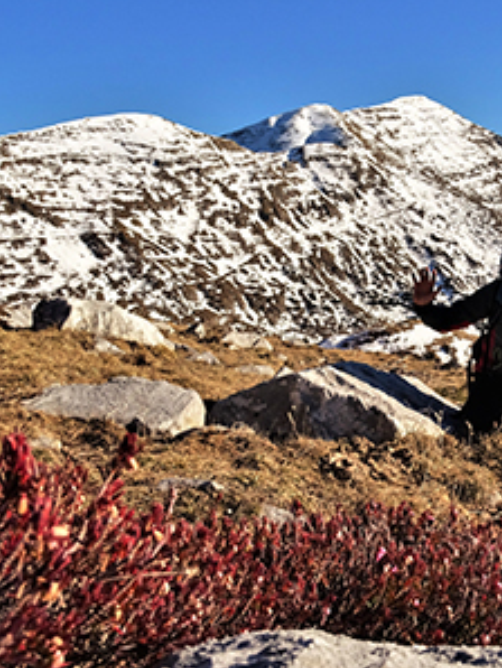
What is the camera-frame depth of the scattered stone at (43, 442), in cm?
597.3
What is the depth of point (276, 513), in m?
4.484
